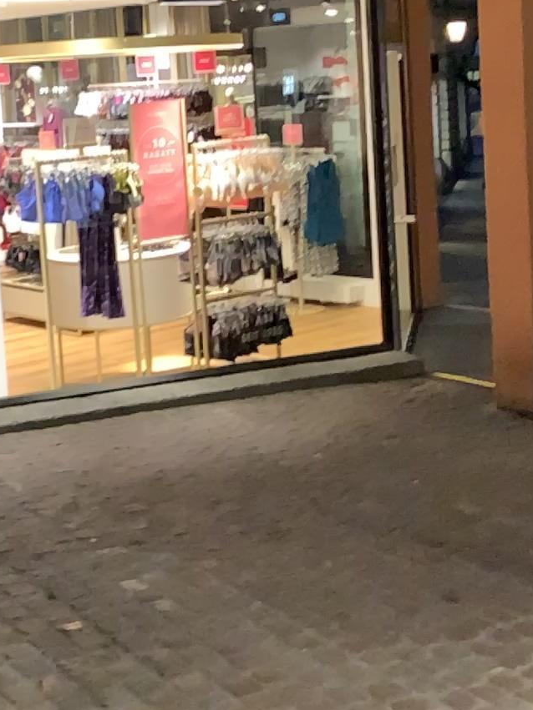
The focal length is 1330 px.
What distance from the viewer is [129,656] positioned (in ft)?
12.4

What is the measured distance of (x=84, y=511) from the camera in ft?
16.4

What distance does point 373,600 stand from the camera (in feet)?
14.0

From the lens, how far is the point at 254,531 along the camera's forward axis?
4860mm
